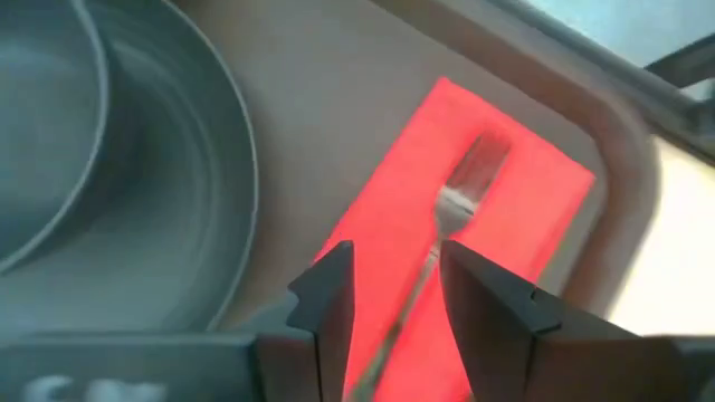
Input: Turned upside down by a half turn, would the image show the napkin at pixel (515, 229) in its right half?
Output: No
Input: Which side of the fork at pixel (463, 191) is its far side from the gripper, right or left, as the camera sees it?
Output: Right
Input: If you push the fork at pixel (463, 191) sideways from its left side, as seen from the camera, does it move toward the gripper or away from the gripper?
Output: Away from the gripper
